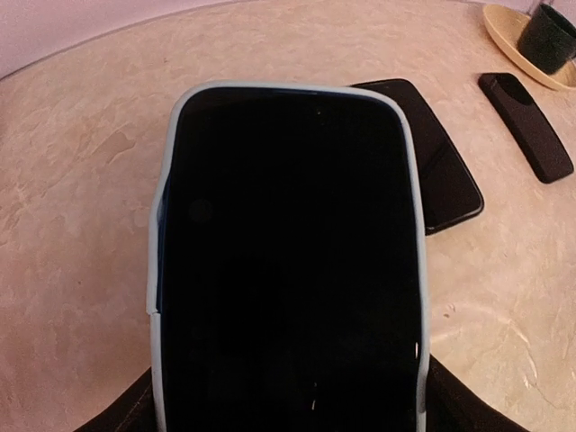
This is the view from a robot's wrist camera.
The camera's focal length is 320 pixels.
Compute the norm of the vector from the spot at x=545, y=63 to the phone near x=288, y=261.
[A] 19.9 inches
[B] 43.0 inches
A
Please report the distance between the lens and the spot at x=183, y=78.
[A] 11.0 inches
[B] 23.9 inches
[C] 16.2 inches
A
I want to know how far the phone near x=288, y=261 is from the camera.
[A] 3.2 inches
[B] 11.8 inches
[C] 6.1 inches
A
If you measured from the camera, would the spot at x=14, y=273 or the spot at x=545, y=63 be closer?
[A] the spot at x=545, y=63
[B] the spot at x=14, y=273
B
Pick the farther one: the spot at x=472, y=123 or the spot at x=383, y=337.
[A] the spot at x=383, y=337
[B] the spot at x=472, y=123
B
Which of these is closer to the viewer: the spot at x=395, y=285 or the spot at x=392, y=28?
[A] the spot at x=392, y=28
[B] the spot at x=395, y=285
B
